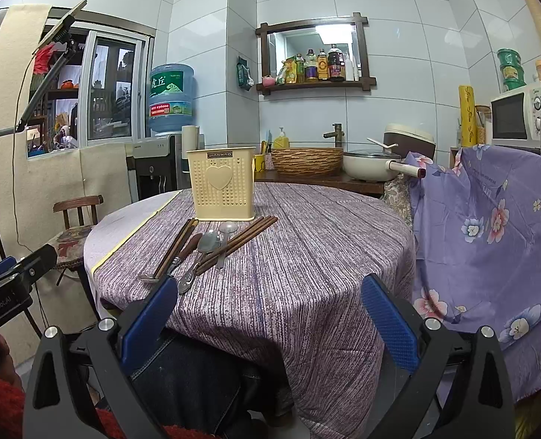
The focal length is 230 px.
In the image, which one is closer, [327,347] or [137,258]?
[327,347]

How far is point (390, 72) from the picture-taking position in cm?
104.2

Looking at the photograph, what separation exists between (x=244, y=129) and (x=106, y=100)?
87.4 centimetres

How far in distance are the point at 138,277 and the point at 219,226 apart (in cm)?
21.3

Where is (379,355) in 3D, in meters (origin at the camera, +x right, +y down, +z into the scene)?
(0.147, 0.186, 0.245)

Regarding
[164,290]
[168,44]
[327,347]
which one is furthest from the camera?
[168,44]

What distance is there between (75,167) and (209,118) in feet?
2.564

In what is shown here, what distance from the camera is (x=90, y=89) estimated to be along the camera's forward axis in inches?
30.50

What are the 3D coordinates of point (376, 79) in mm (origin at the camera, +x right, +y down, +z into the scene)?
(634, -827, 1070)

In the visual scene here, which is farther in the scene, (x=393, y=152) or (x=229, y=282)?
(x=393, y=152)

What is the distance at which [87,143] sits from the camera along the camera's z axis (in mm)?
848

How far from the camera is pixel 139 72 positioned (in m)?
1.018

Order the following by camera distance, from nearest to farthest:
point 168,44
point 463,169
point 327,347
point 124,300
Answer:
point 124,300 → point 327,347 → point 463,169 → point 168,44

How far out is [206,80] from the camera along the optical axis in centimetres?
109.4

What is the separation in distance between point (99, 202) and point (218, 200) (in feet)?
2.240

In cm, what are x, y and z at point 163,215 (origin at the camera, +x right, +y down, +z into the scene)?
(-26.7, -0.8, 53.0)

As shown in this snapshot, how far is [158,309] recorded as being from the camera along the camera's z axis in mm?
87

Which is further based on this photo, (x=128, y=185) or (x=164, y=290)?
(x=128, y=185)

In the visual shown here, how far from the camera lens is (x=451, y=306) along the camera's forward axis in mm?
558

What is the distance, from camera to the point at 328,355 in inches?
9.85

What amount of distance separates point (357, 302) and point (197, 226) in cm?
34.1

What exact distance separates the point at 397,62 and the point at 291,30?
0.742m

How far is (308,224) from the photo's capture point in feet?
1.494
